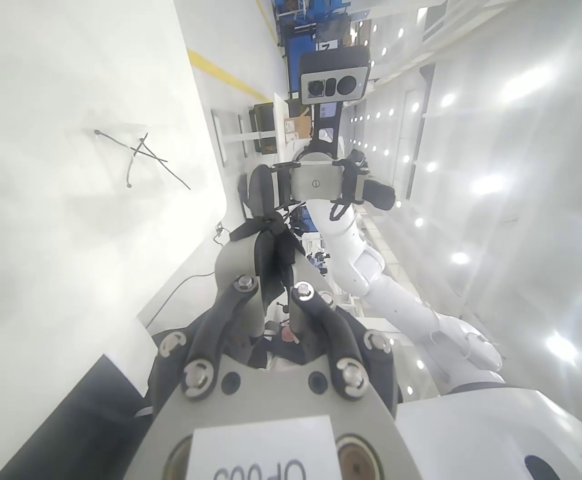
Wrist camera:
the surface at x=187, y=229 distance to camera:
42.7cm.
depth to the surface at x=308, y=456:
4.6cm.
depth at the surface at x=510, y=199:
340.9cm.
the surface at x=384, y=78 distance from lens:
522.3cm.
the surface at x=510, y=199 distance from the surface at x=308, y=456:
517.9cm.
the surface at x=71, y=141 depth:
22.7cm.
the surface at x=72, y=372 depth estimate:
22.3cm.
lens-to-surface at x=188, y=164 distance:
43.7cm.
